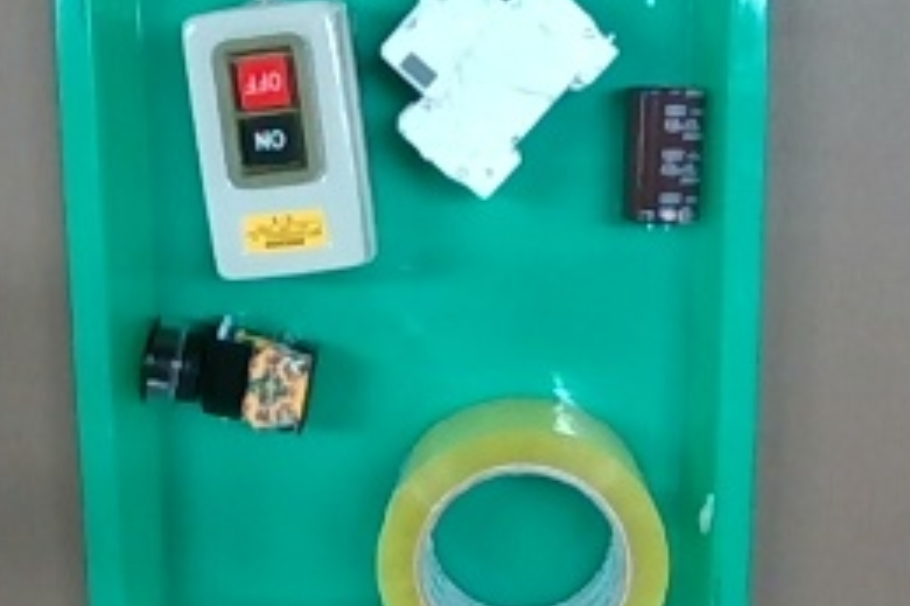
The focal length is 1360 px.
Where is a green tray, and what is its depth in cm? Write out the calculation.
Pixel: (232, 537)
Edge pixels: (75, 313), (757, 313)
Size in the image = 757 - 75 = 682 px
Real size: about 26.0 cm
Depth = focal length * real size / size in the image = 1360 * 26.0 / 682 = 51.8 cm
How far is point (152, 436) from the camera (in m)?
0.555
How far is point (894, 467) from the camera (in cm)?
54.9
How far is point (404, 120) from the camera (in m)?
0.498
